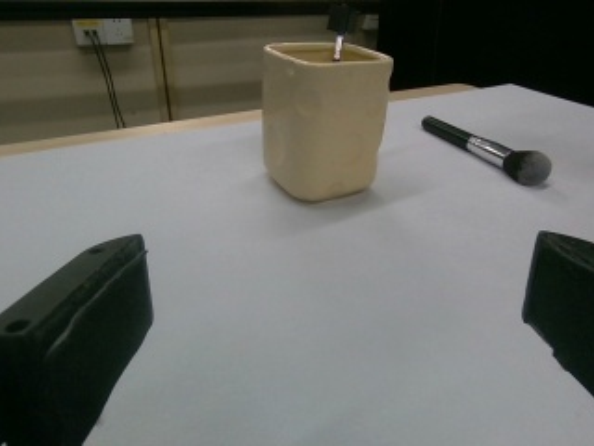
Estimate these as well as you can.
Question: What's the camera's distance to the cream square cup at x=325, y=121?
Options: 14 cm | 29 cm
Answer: 29 cm

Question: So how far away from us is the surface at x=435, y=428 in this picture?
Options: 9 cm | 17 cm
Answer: 17 cm

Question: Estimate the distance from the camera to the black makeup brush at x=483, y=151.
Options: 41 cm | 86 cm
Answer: 41 cm

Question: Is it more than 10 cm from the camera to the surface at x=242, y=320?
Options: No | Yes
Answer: Yes

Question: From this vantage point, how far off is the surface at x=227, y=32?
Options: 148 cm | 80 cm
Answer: 148 cm

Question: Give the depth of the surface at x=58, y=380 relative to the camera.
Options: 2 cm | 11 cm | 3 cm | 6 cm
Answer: 6 cm

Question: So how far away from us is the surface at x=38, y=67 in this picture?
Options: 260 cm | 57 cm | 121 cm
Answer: 121 cm

